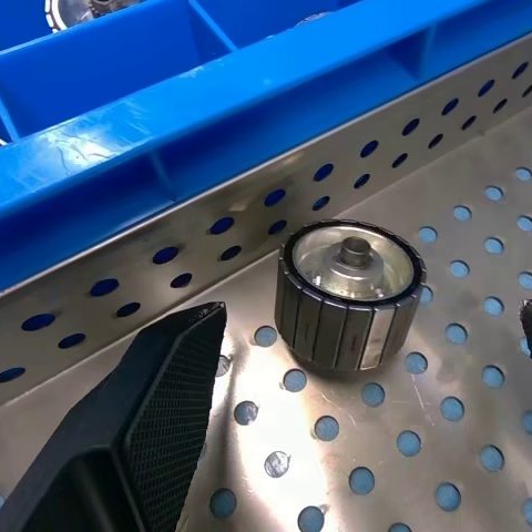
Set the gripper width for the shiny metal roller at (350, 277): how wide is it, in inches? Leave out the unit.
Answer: 1.4
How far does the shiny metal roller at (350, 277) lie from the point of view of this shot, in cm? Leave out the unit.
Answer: 10.8
